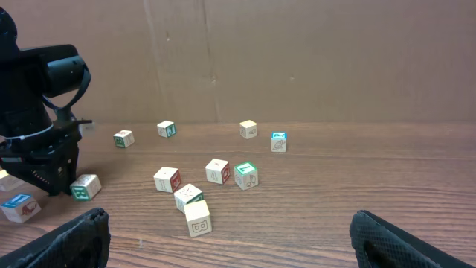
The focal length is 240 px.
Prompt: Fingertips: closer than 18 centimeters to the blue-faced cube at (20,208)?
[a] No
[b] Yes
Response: a

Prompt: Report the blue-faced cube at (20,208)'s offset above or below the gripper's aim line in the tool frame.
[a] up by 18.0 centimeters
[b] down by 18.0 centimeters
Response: b

